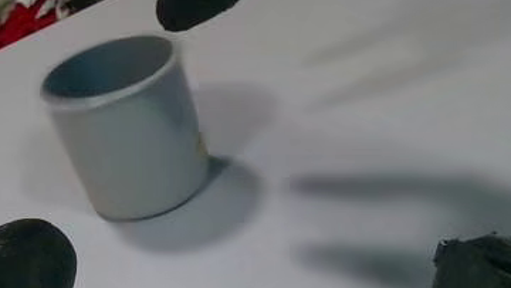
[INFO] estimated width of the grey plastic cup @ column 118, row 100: 71 mm
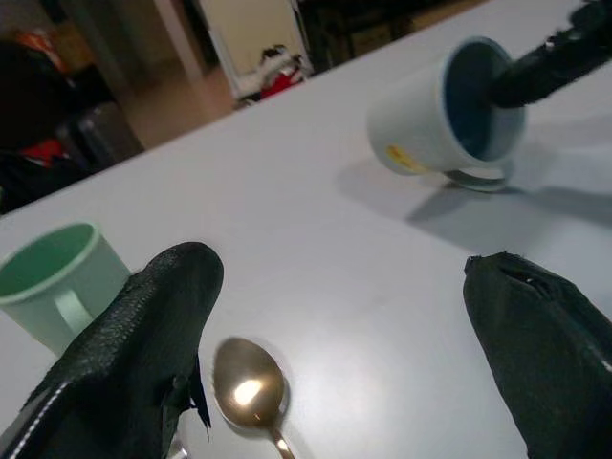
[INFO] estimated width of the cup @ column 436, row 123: 98 mm
